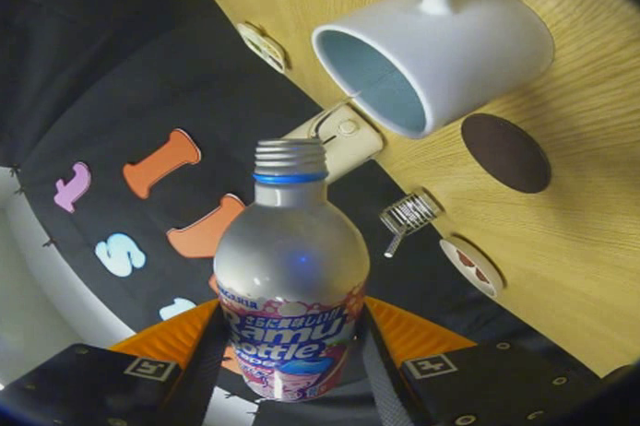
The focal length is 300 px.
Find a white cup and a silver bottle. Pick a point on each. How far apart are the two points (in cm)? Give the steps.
White cup: at (428, 84), depth ≈ 6.5 cm
Silver bottle: at (293, 254), depth ≈ 10.0 cm
Difference across the image ≈ 6.5 cm
Depth difference = 10.0 − 6.5 = 3.5 cm
Straight-line distance = √(difference across the image² + depth difference²) = √(6.5² + 3.5²) = 7.4 cm
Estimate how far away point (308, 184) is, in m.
0.11
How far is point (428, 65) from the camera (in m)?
0.06
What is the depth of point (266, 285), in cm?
9.8
